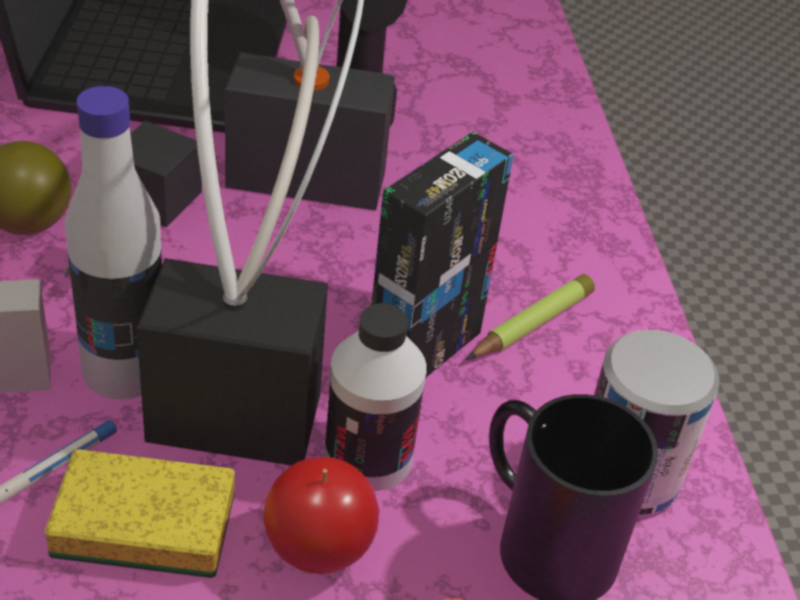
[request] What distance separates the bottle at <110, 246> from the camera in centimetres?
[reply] about 81.0cm
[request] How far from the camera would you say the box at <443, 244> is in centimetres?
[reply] about 85.4cm
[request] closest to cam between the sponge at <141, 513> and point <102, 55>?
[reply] the sponge at <141, 513>
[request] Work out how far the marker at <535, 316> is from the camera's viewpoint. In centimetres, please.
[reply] about 98.1cm
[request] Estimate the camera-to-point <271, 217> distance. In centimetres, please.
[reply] about 80.8cm
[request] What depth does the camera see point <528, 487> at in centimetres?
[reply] about 76.8cm
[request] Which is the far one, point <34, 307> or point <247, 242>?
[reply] point <247, 242>
